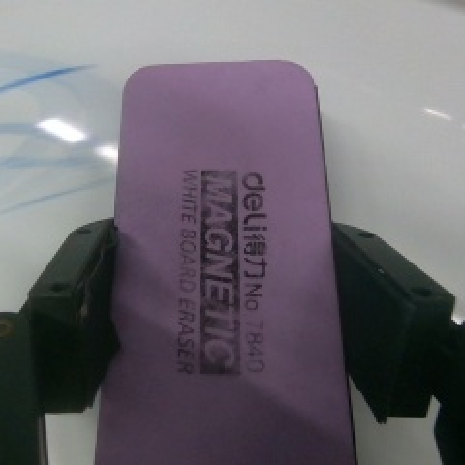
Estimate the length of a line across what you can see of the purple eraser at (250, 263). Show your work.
Real size ~ 4.4 cm
Endpoints: (117, 263), (332, 263)
Size in pixels = 332 - 117 = 215 px
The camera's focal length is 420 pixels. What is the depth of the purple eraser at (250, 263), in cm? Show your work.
Depth = focal length * real size / size in pixels = 420 * 4.4 / 215 = 8.6 cm
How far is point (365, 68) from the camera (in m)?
0.144
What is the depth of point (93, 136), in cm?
13.9
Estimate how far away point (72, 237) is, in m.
0.087
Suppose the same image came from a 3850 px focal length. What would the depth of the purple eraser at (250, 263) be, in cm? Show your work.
Depth = focal length * real size / size in pixels = 3850 * 4.4 / 215 = 78.8 cm
